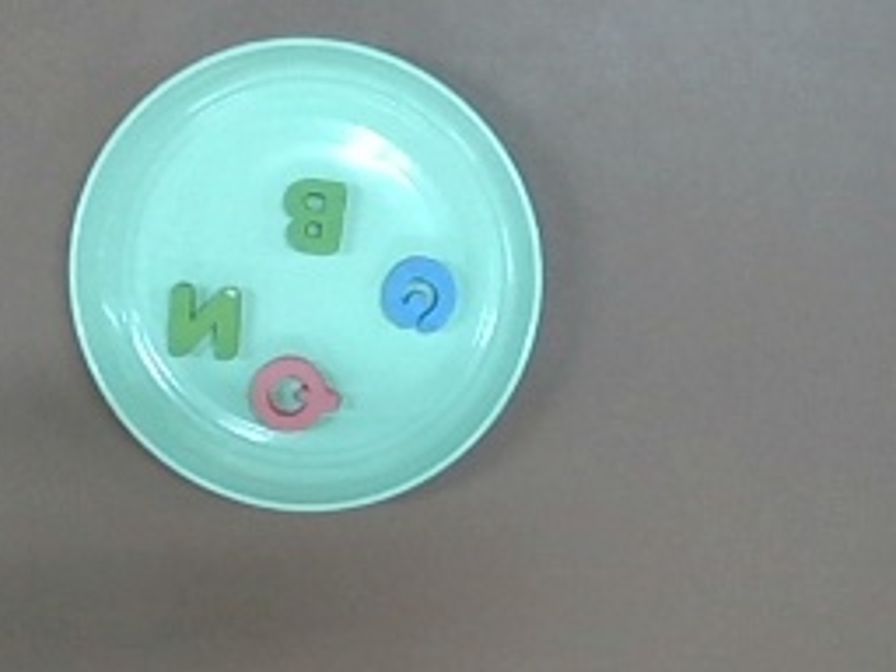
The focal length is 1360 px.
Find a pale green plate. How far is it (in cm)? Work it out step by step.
Pixel: (127, 183)
Edge pixels: (71, 276), (544, 276)
Apparent size = 544 - 71 = 473 px
Real size: about 19.8 cm
Depth = focal length * real size / apparent size = 1360 * 19.8 / 473 = 56.9 cm
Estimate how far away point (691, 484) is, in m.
0.603
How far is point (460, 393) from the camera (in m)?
0.589
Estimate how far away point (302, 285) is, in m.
0.589
